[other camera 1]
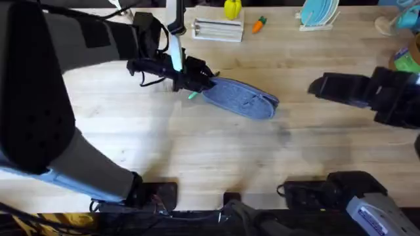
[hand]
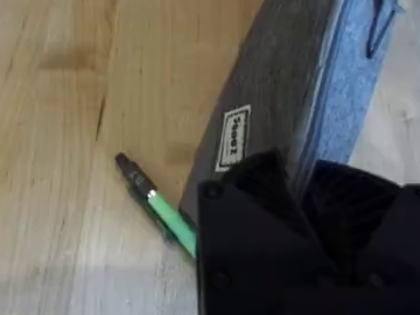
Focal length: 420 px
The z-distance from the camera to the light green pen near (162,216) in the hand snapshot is 248mm.
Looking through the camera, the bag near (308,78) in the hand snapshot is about 201mm away.
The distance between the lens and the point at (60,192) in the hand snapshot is 254mm.
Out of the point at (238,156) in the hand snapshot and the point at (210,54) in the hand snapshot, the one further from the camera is the point at (210,54) in the hand snapshot.
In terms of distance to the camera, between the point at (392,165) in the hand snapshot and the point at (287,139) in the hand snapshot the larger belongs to the point at (392,165) in the hand snapshot.
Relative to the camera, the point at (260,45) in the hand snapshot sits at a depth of 242mm.
